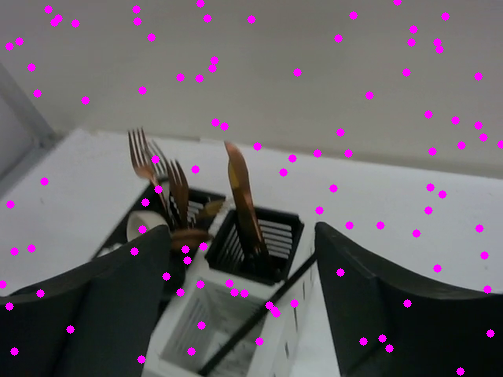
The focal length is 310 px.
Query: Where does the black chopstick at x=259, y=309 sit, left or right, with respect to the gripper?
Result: right
